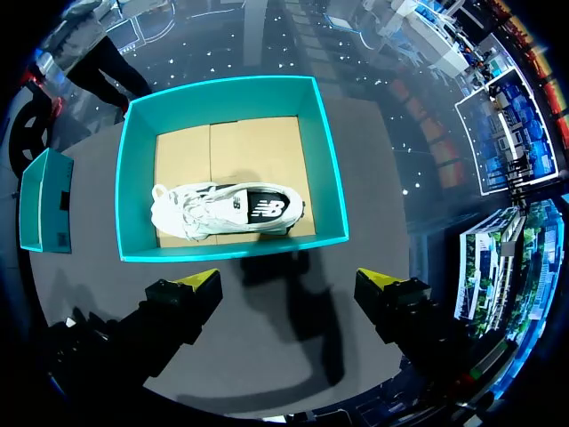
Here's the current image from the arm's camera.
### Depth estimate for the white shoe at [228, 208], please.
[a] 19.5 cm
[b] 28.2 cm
[b] 28.2 cm

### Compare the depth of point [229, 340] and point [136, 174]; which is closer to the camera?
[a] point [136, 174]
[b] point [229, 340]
[a] point [136, 174]

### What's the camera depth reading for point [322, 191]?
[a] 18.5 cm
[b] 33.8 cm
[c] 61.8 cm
[b] 33.8 cm

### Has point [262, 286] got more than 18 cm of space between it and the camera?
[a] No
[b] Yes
[b] Yes

